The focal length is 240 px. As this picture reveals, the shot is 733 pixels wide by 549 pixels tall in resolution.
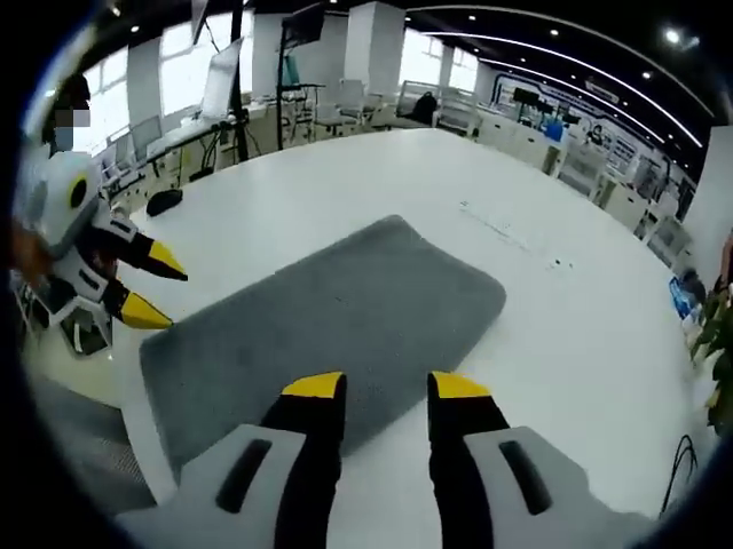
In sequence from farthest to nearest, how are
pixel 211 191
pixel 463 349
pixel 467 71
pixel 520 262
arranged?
pixel 467 71 → pixel 211 191 → pixel 520 262 → pixel 463 349

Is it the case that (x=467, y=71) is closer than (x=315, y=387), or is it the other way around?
(x=315, y=387)

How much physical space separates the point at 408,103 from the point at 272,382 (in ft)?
10.111

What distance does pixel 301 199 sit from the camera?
0.378 m

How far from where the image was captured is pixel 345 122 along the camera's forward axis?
257.0 cm

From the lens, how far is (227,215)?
0.337 meters

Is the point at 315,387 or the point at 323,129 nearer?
the point at 315,387

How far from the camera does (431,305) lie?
241mm

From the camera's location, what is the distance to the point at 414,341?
0.692 feet

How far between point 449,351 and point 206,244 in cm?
34.0

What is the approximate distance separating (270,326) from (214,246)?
0.559 ft

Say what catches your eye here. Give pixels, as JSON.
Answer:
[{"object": "mouse", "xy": [164, 201]}]

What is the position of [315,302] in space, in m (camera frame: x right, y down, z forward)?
(-0.062, 0.035, 0.233)

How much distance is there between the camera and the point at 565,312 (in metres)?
0.243

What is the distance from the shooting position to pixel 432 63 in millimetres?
3987

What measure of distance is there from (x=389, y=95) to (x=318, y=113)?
1.157 m

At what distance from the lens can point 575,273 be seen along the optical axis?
30.2 centimetres

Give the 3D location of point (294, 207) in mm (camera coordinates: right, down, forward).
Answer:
(-132, -94, 359)
